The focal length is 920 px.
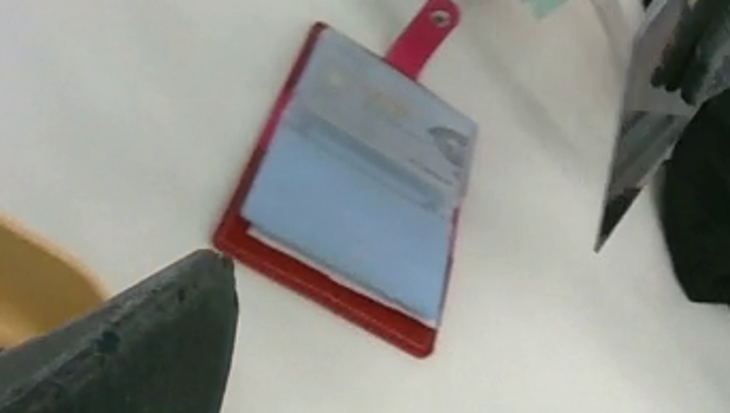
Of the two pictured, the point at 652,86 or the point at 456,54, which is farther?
the point at 456,54

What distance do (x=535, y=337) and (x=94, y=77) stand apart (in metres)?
0.228

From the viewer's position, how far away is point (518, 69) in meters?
0.564

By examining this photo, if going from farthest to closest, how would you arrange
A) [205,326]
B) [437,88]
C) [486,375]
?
[437,88], [486,375], [205,326]

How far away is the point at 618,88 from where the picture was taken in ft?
2.038

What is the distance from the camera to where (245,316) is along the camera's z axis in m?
0.363

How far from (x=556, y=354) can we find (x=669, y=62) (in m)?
0.271

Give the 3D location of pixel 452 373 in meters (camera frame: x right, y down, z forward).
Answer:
(0.039, 0.072, 0.401)

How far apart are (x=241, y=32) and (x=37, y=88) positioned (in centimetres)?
10.8

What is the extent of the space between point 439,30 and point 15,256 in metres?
0.270

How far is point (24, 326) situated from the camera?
0.304m

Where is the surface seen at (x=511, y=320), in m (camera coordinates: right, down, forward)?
(0.071, 0.054, 0.438)

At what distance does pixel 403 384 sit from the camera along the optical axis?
15.09 inches

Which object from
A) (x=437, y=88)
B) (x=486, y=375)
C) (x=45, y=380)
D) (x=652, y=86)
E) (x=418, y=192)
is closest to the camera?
(x=45, y=380)

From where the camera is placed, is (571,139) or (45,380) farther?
(571,139)

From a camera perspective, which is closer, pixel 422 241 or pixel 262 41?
pixel 422 241

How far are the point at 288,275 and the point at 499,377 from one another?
108 mm

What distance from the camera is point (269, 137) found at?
0.413 m

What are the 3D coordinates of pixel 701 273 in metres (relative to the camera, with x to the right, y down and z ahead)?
(0.201, 0.041, 0.530)

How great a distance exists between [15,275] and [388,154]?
189 mm

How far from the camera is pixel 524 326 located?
441mm

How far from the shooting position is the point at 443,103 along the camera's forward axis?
0.481 meters

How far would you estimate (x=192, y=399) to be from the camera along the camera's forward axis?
0.133 metres
